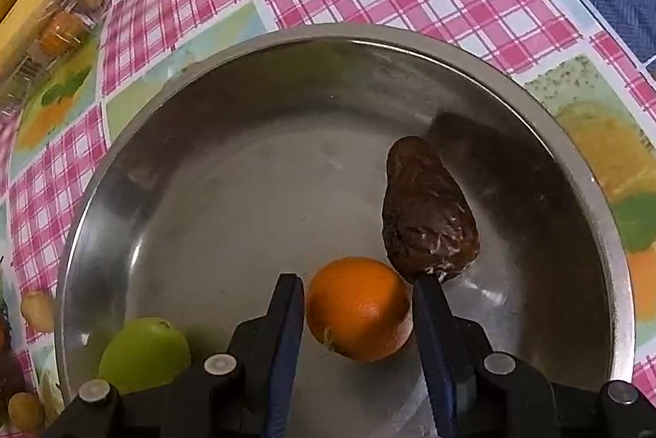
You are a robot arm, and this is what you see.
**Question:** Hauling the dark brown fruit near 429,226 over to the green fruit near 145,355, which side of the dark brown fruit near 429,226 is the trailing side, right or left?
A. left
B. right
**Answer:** B

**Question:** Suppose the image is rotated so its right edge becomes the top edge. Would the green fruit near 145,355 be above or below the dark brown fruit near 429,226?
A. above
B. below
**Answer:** B

